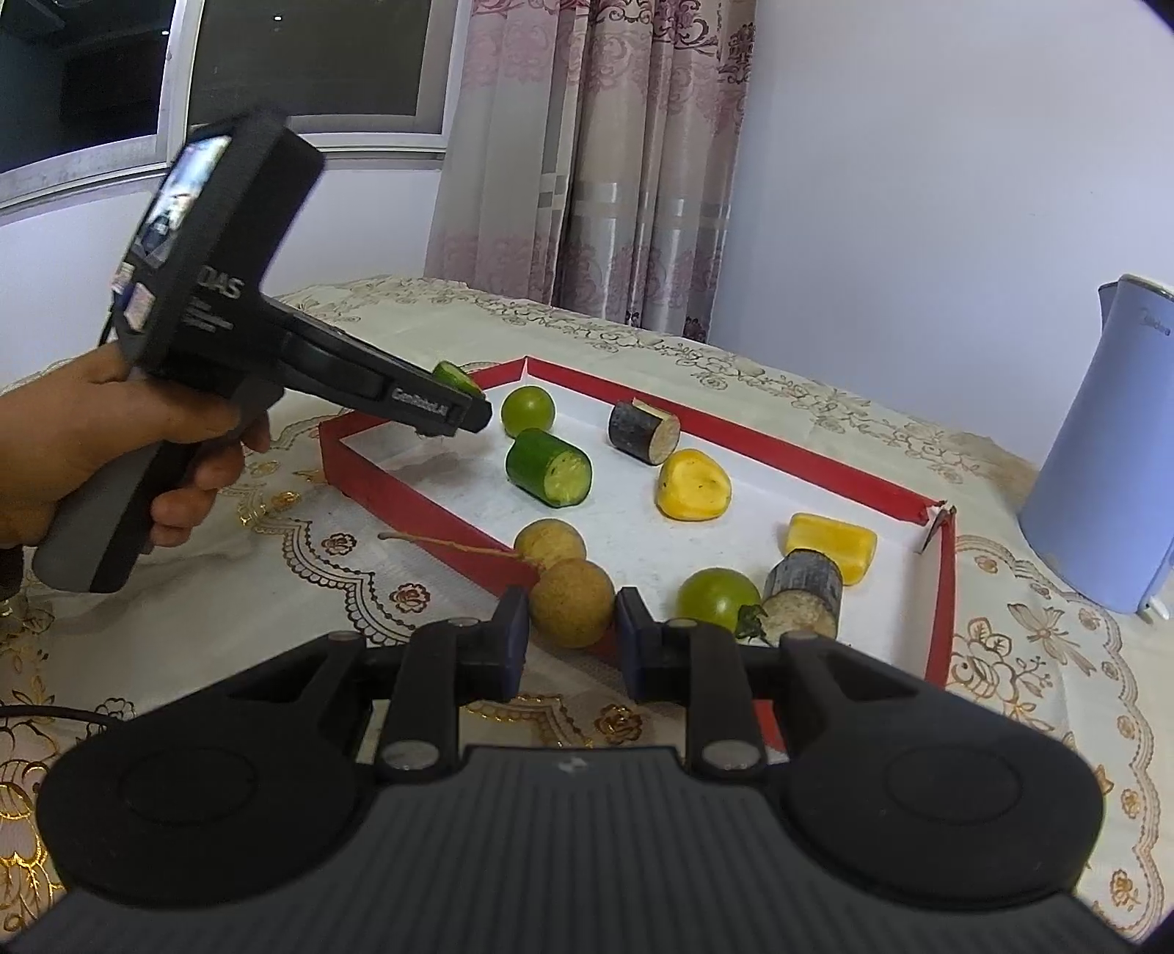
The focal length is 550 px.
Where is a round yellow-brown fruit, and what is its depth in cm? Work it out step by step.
Position in the image: (572, 597)
Edge pixels: (572, 558), (572, 648)
Apparent size = 648 − 558 = 90 px
True size ≈ 2.4 cm
Distance from the camera = focal length × true size / apparent size = 550 × 2.4 / 90 = 14.7 cm
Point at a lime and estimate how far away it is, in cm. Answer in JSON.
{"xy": [711, 594], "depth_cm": 20.1}
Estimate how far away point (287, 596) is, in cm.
21.1
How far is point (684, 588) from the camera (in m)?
0.213
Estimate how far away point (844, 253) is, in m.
0.992
